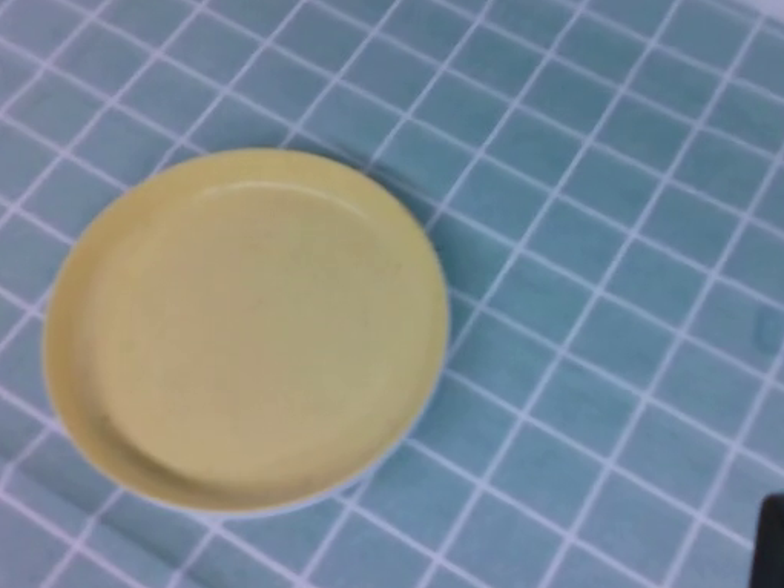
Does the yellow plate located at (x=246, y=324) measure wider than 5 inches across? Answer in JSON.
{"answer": true}
